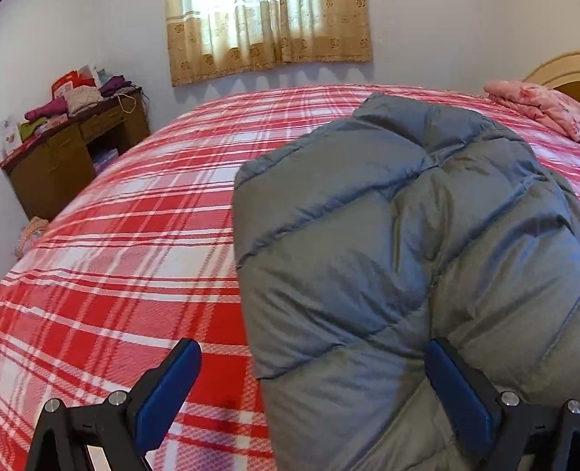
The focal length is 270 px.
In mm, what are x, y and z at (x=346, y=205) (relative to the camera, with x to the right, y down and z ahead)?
(27, -15, 127)

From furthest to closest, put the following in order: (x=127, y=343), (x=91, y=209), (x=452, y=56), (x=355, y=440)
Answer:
(x=452, y=56) > (x=91, y=209) > (x=127, y=343) > (x=355, y=440)

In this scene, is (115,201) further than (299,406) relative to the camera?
Yes

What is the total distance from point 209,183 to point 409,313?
0.987ft

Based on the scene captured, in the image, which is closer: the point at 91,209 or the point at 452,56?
the point at 91,209

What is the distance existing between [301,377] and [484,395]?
6.7 centimetres

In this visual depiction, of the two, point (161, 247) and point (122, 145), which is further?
point (122, 145)

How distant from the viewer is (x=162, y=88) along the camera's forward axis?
1.817m

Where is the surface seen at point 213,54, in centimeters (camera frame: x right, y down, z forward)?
(-58.0, -134.2, 163.2)

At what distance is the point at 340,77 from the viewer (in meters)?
1.772

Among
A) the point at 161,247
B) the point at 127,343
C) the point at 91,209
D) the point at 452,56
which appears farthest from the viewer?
the point at 452,56

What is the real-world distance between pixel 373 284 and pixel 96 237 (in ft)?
1.064

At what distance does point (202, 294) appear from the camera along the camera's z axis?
194 millimetres

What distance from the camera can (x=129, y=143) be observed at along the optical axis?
1734 millimetres

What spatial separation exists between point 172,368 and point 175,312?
0.106 metres

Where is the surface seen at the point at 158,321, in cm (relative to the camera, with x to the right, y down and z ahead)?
(-9.7, 6.0, 17.6)

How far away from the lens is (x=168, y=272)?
21.8 centimetres

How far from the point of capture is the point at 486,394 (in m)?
0.056

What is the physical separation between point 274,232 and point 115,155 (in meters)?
2.061

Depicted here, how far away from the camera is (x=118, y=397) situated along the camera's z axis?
0.201 ft

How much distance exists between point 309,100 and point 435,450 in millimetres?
821

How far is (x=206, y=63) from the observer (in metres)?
1.673

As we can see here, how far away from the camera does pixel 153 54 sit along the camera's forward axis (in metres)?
1.629
